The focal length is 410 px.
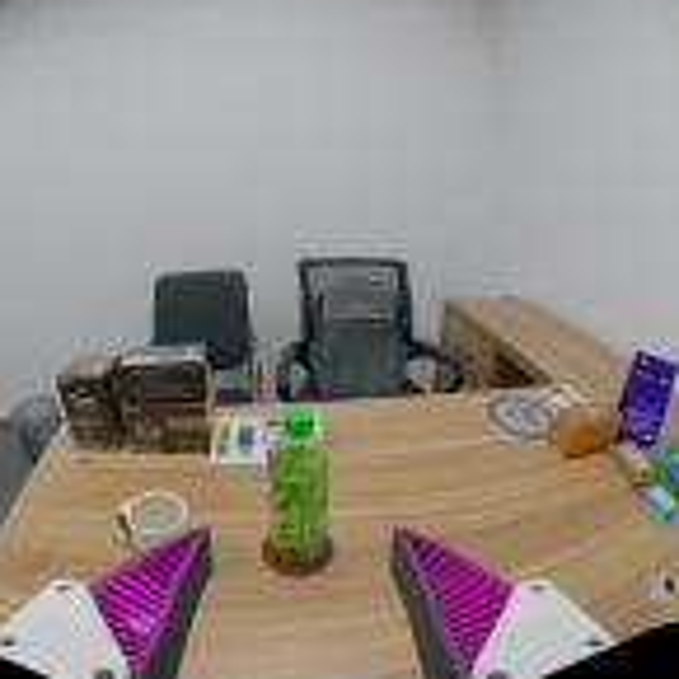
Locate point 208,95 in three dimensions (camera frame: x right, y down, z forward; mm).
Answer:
(-565, -1140, 1570)

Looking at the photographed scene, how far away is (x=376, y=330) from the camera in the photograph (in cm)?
159.9

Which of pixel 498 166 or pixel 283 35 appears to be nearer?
pixel 283 35

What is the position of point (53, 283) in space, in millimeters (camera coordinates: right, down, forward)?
(-1419, -316, 1681)

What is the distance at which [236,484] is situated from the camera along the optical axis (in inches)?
23.40

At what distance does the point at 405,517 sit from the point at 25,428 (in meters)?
1.951

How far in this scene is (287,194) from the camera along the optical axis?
1.819 m

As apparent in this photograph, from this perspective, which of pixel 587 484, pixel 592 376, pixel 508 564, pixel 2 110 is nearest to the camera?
pixel 508 564

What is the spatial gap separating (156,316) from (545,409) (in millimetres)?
1504

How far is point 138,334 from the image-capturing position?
1.878 m

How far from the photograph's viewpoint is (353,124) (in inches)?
69.51

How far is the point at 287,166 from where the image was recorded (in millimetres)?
1774

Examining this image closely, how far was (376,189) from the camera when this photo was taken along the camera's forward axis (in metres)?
1.902

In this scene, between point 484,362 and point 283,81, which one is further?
point 283,81

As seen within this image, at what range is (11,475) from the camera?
1.529m

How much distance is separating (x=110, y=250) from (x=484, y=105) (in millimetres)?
2089

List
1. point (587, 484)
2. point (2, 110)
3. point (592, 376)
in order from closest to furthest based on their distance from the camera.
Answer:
point (587, 484) → point (592, 376) → point (2, 110)

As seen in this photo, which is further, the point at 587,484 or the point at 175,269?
the point at 175,269

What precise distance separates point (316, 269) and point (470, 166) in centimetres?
108.9

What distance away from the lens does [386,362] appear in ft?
5.246

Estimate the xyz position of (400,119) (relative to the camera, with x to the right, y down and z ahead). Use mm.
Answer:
(323, -1092, 1803)

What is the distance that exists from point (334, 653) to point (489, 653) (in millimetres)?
376

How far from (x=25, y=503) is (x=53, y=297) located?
5.310ft
